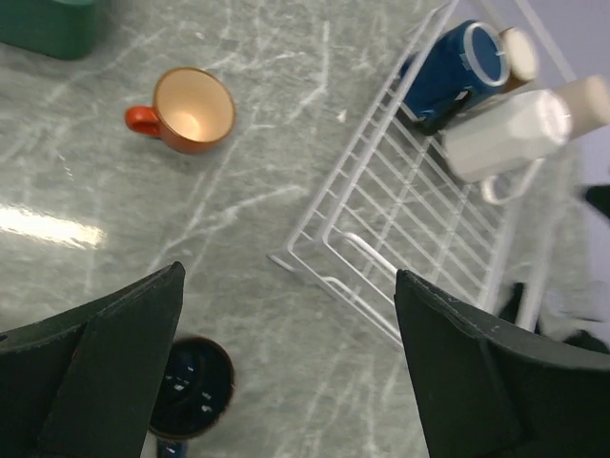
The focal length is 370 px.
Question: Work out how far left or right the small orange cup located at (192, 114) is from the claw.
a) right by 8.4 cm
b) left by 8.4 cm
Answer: b

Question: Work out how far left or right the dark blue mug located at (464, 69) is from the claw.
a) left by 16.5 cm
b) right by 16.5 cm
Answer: b

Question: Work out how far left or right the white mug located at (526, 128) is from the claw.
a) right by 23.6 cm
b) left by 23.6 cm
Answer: a

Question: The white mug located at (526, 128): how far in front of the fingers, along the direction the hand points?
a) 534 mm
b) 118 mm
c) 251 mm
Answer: c

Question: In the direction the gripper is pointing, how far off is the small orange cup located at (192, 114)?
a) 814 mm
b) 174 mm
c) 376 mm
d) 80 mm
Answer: b

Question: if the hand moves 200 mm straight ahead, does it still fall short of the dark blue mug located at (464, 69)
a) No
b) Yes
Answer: b

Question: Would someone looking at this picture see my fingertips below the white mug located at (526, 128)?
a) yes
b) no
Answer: a

